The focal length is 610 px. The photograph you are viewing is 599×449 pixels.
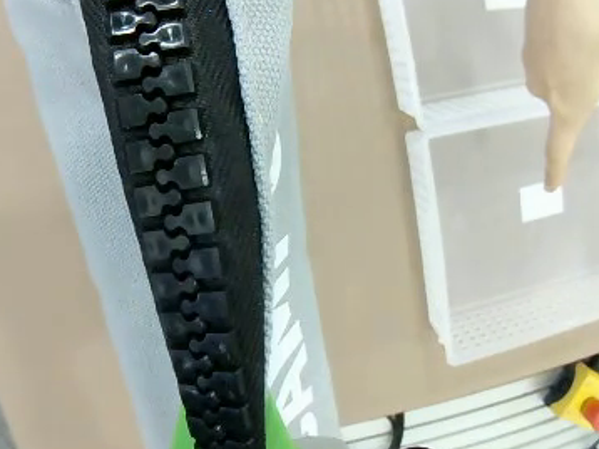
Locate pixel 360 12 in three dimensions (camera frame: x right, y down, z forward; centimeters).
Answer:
(5.7, -18.5, 51.2)

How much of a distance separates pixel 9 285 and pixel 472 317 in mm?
451

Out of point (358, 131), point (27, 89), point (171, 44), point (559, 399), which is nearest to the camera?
point (171, 44)

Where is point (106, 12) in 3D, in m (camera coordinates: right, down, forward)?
(-0.033, -0.038, 0.100)

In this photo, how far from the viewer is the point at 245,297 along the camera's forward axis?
10.8 cm

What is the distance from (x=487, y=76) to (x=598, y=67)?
210 mm

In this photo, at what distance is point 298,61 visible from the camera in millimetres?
515

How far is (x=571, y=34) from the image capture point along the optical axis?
33.2 centimetres

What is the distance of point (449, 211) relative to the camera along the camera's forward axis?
57.1 cm

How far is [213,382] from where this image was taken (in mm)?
110

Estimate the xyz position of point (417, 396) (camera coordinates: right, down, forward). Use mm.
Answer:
(128, 180, 622)

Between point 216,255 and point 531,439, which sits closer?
point 216,255

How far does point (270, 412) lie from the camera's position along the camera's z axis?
131 millimetres

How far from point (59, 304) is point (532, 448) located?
0.711 meters

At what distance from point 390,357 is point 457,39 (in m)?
0.315

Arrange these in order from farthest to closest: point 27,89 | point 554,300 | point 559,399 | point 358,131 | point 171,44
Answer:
point 559,399, point 554,300, point 358,131, point 27,89, point 171,44

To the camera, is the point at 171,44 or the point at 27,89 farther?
the point at 27,89

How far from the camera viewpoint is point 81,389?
1.822 feet

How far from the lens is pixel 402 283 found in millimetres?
584

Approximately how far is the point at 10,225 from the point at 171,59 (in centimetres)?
47.0

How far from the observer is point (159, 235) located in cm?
10.2

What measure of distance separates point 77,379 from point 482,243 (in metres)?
0.420
